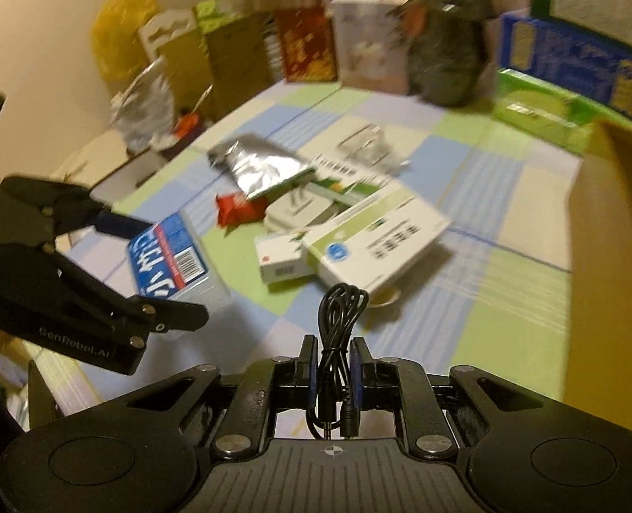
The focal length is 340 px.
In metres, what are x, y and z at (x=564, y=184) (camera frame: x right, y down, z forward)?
(0.333, -0.100, 0.367)

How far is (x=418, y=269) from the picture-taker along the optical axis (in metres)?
0.32

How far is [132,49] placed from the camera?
3.769 ft

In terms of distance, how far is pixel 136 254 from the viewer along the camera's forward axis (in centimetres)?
22.2

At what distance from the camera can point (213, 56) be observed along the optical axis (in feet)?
3.44

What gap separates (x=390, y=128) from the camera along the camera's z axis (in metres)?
0.49

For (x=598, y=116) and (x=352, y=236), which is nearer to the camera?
(x=352, y=236)

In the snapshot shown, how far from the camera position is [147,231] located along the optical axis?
0.24 m

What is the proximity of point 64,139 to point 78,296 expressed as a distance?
170.2 centimetres

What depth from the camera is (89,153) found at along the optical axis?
4.261 feet

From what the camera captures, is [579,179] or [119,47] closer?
[579,179]

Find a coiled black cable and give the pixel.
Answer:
[336,335]

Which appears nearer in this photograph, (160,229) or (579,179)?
(160,229)

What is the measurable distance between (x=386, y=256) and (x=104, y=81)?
5.667 ft

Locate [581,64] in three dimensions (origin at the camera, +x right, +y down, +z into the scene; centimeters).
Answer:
(36.1, -27.0, 31.1)

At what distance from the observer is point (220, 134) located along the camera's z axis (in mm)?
547

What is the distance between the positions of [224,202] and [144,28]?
1.31 metres

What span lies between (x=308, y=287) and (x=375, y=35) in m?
0.45
